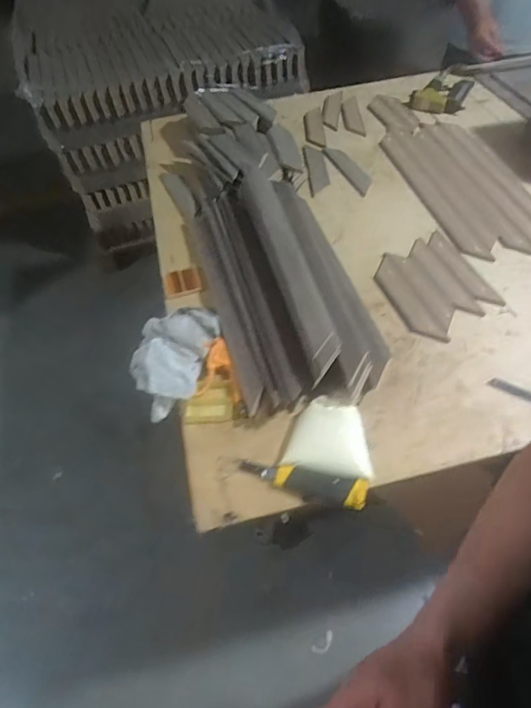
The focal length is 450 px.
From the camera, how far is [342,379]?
679mm

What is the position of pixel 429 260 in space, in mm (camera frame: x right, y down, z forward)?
(335, -192, 916)

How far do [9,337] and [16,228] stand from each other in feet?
1.650

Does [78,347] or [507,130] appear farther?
[78,347]

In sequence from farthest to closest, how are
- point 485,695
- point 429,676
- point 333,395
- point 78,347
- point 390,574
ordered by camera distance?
point 78,347, point 390,574, point 333,395, point 485,695, point 429,676

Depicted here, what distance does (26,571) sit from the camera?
4.707 ft

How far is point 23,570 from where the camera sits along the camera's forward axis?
143.7 centimetres

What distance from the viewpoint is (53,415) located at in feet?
5.392

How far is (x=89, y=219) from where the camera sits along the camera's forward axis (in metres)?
2.090

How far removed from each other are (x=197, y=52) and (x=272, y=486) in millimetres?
2118

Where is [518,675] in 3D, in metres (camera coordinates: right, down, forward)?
(0.253, 0.321, 0.448)

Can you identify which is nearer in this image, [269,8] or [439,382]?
[439,382]

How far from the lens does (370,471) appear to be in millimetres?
632

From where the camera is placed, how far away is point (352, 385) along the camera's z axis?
2.181 ft

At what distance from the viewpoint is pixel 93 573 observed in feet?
4.560

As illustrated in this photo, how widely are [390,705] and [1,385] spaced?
79.89 inches

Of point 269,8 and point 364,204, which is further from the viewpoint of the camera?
point 269,8

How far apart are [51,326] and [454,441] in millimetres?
1936

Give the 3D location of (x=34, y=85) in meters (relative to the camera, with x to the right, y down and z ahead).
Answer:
(-0.929, -1.081, 1.806)

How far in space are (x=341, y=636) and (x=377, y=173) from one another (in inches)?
47.58

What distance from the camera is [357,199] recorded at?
107.3cm

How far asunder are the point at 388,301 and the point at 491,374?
8.68 inches

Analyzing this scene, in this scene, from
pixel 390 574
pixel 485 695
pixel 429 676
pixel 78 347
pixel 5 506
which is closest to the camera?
pixel 429 676
